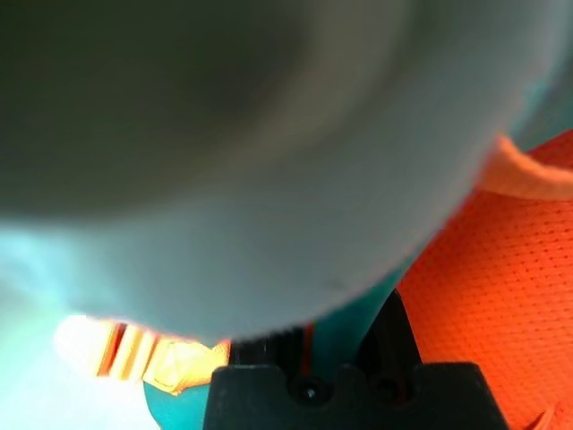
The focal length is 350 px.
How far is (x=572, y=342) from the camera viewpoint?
106 mm

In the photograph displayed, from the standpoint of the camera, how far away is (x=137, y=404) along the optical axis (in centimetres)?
19.7

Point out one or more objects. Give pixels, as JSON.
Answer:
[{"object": "plush fish", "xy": [269, 134]}]
